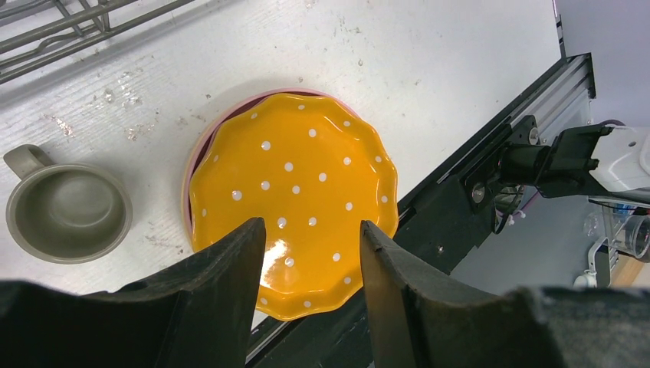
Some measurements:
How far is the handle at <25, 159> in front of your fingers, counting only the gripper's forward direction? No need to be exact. 6 cm.
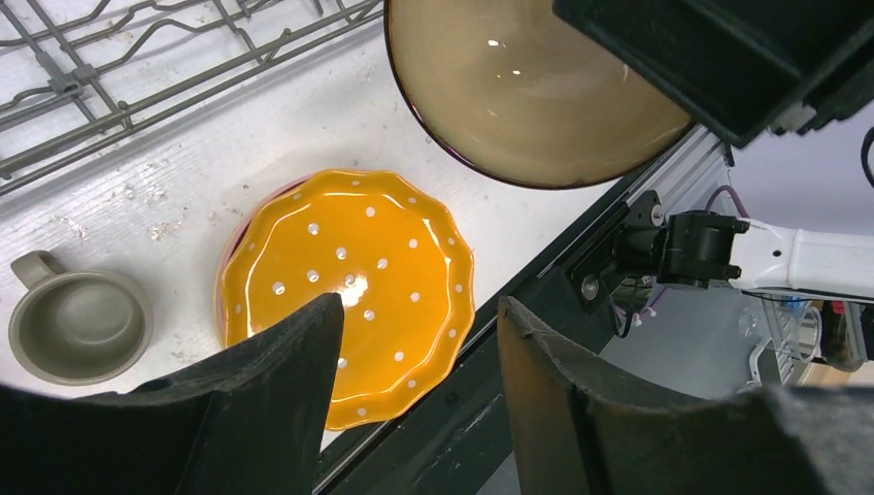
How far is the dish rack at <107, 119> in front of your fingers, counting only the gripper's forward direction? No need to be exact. 17 cm.
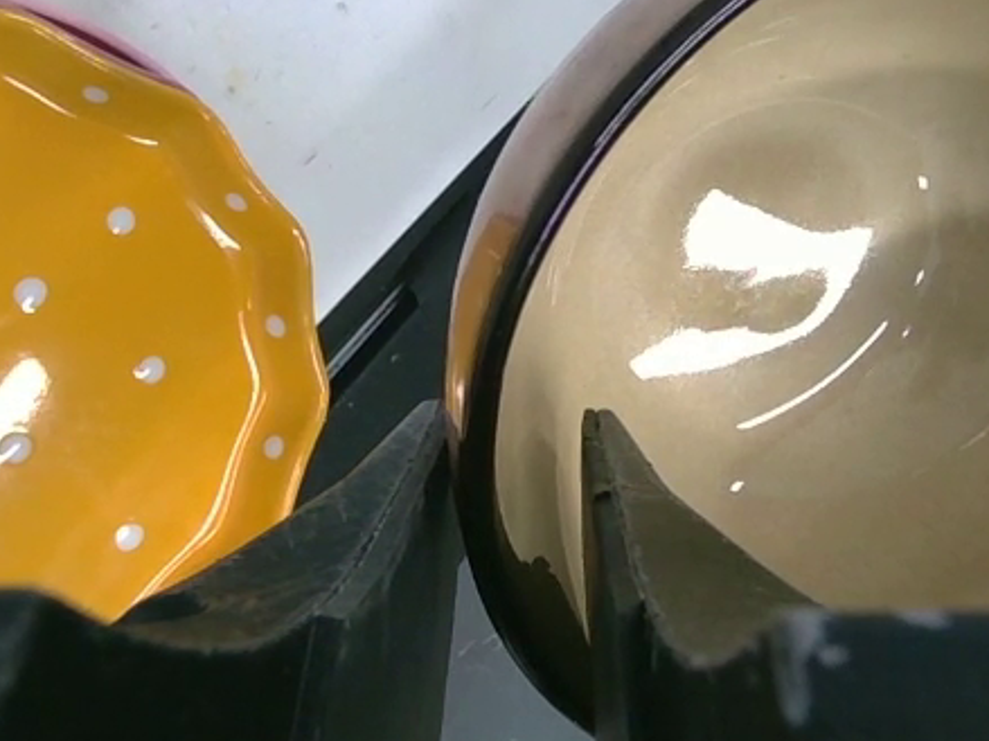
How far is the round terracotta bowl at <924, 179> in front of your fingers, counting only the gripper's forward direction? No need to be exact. 4 cm.
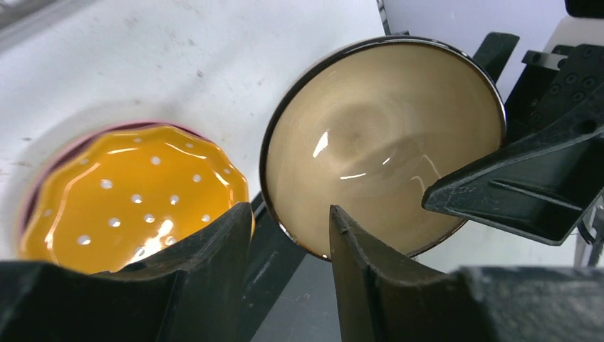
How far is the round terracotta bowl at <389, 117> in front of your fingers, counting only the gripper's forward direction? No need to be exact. 7 cm.
